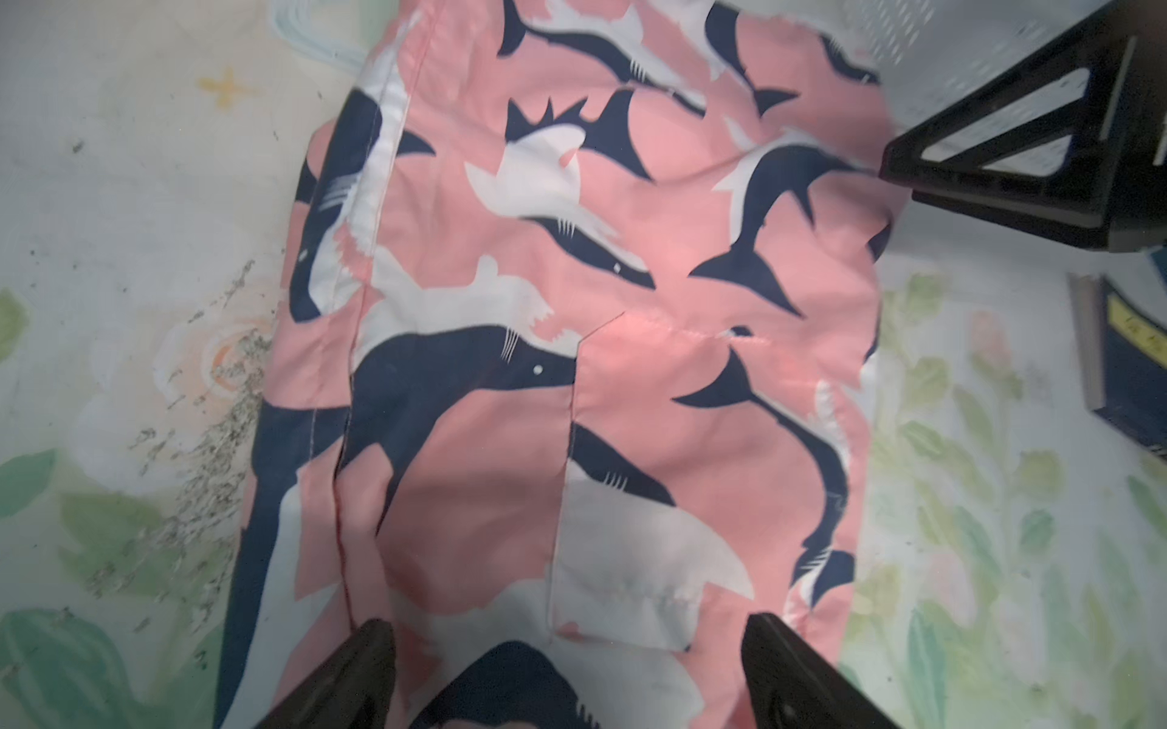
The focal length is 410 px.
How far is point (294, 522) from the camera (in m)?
0.12
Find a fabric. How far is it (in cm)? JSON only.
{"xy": [565, 436], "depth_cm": 15.6}
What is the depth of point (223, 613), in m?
0.14
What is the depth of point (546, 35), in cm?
21.1
